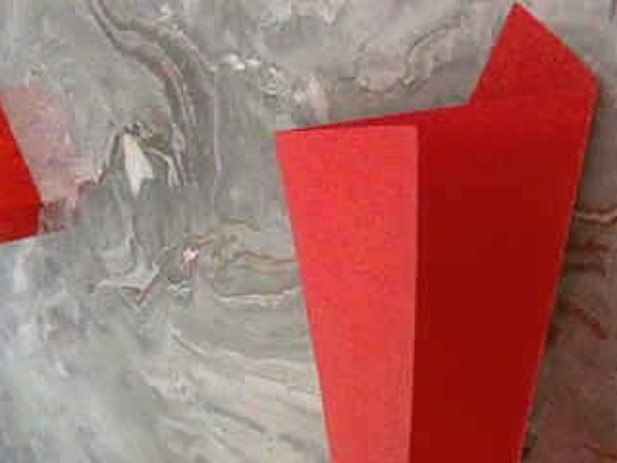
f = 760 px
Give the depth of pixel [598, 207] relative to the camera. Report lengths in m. It's roughly 0.093m from the lens.
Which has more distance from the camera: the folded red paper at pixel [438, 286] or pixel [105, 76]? Probably pixel [105, 76].
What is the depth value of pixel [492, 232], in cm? About 9.3cm.
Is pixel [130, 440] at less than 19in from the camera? Yes
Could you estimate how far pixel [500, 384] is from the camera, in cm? 10.2cm, roughly.
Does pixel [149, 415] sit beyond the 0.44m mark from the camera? No
